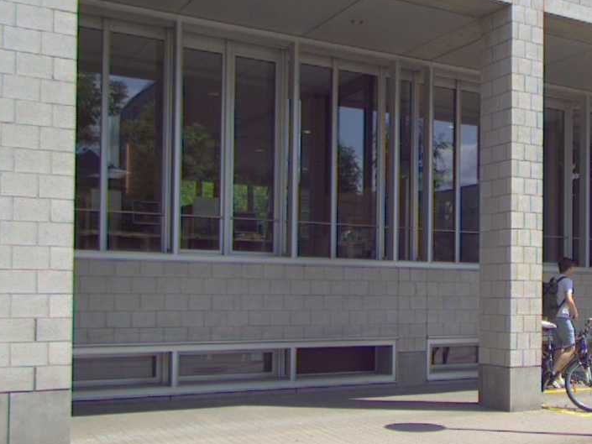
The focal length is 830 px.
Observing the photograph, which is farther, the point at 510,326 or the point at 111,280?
the point at 111,280

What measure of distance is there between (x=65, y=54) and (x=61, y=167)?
959 millimetres

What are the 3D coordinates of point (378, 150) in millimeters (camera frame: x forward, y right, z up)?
(12521, 1260, 1036)

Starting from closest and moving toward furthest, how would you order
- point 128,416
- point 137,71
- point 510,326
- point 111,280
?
point 128,416 < point 510,326 < point 111,280 < point 137,71

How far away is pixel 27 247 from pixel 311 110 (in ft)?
26.9

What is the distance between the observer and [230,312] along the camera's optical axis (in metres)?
11.0

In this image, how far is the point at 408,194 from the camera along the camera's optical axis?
12682mm

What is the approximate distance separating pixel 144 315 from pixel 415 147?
4.79 m

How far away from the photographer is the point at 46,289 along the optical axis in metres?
7.54

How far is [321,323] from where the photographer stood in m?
11.4

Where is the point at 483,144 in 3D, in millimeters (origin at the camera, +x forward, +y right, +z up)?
(10081, 2324, 924)

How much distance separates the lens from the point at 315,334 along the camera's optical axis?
449 inches

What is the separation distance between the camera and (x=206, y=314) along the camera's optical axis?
10.8m

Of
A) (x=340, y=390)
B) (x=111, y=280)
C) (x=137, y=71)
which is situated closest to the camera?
(x=111, y=280)

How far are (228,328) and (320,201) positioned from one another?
4476mm

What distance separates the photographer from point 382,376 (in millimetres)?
11817

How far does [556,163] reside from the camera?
14079 millimetres

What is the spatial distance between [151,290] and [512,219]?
452cm

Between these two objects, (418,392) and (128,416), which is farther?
(418,392)

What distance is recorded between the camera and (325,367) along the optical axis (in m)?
12.0

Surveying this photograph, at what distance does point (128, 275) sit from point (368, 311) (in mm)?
3368

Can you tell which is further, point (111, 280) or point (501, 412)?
point (111, 280)

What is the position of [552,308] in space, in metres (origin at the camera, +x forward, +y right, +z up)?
(11.65, 3.73, -1.21)
